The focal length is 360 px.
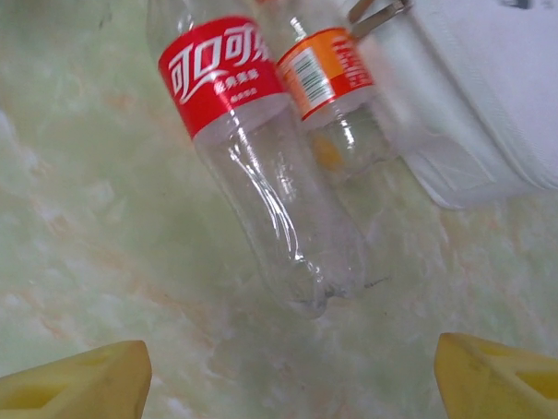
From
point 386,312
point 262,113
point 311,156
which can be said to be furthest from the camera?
point 386,312

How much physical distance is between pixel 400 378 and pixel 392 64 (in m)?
0.22

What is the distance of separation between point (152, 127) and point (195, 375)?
0.481 ft

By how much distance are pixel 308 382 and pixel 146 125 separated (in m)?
0.19

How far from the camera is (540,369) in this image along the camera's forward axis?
0.07m

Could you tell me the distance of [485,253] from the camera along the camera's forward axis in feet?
1.06

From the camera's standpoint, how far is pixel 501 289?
0.32m

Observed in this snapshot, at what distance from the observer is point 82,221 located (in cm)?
19.3

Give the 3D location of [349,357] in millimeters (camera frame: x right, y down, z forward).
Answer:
(48, 102, 244)

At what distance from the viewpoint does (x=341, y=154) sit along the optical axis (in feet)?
0.76

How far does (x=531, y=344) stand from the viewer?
326mm

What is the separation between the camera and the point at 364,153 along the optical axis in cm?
23.1

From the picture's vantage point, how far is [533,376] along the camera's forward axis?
0.07 metres

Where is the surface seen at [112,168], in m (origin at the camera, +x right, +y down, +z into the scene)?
(-0.094, -0.023, 0.204)

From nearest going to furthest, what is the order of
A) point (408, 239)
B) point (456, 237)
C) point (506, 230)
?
point (408, 239) → point (456, 237) → point (506, 230)

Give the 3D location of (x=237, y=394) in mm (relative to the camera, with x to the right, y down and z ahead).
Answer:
(-24, 108, 208)

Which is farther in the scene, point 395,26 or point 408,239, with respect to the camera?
point 408,239

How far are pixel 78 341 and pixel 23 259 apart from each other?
0.160 ft

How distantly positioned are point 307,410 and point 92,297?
14.6cm

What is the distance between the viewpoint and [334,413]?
23.1cm

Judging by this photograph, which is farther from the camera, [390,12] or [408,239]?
[408,239]

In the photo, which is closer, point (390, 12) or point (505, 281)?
point (390, 12)

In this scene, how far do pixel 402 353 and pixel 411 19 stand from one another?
0.746 ft
